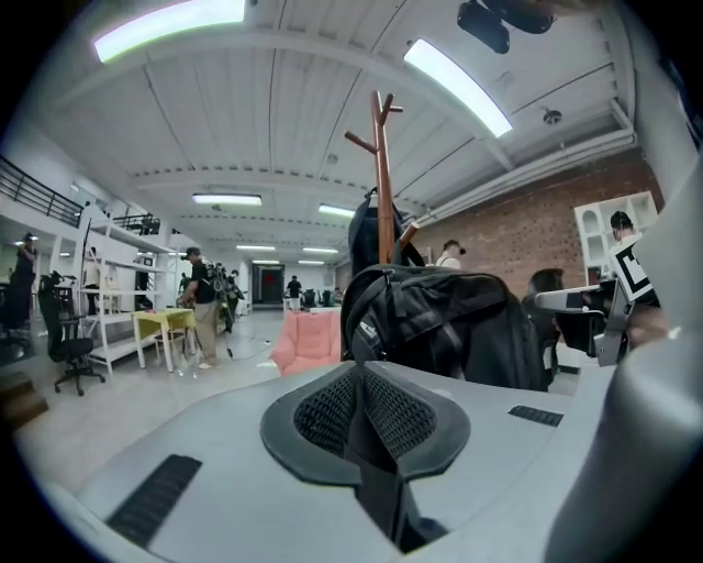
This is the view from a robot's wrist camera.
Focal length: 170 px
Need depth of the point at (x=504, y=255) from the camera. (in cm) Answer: Roughly 196.9 centimetres from the viewpoint.
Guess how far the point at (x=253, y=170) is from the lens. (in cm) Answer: That's 203.0 centimetres.
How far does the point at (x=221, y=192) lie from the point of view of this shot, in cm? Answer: Somewhere near 205.5 centimetres.
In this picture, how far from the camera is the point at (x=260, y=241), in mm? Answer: Approximately 4445 millimetres.
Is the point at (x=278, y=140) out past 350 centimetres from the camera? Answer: no
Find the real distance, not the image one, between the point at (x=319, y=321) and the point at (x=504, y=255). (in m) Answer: Around 2.752 metres.
